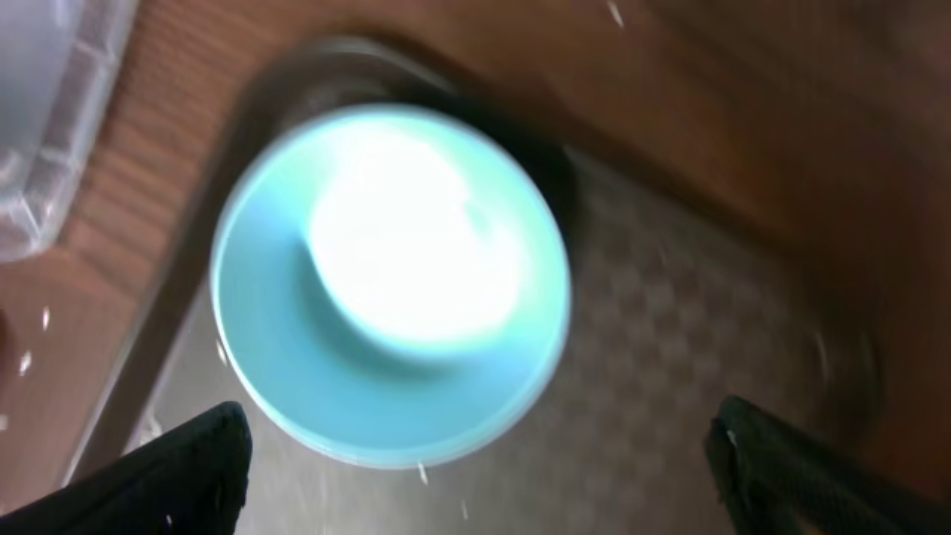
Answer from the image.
Input: The gripper tips — how far from the light-blue bowl at x=394, y=393 in cm?
Output: 11.1
